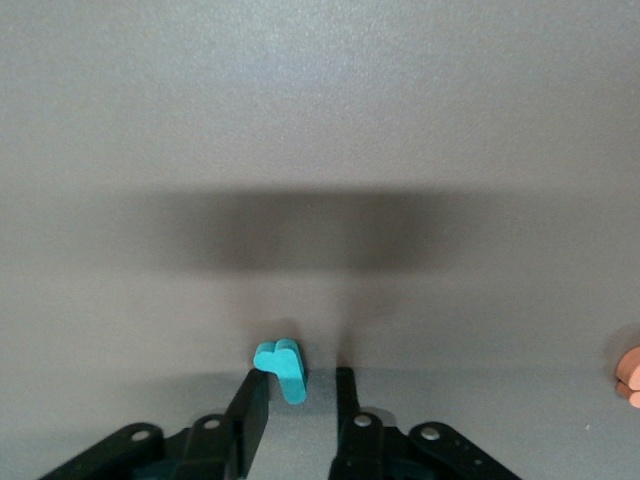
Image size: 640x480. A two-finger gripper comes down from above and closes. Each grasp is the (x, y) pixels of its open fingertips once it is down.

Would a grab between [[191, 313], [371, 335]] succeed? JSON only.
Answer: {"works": false, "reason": "slips"}

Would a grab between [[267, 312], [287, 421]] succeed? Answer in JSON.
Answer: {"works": true}

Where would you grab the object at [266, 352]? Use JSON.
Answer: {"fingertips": [[254, 325], [311, 409]]}

